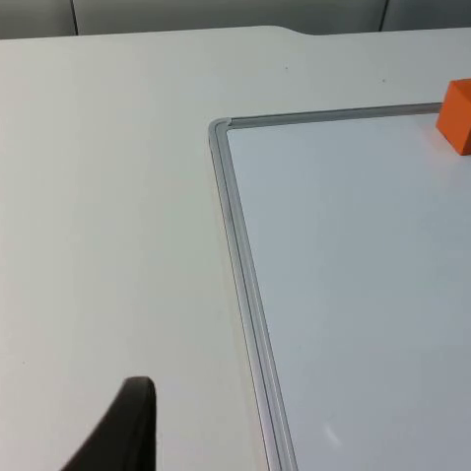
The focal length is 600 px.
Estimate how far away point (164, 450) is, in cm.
39.2
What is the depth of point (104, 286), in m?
0.480
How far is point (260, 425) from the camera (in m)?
0.398
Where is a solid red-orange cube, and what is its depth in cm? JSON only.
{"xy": [467, 113], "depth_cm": 53.9}
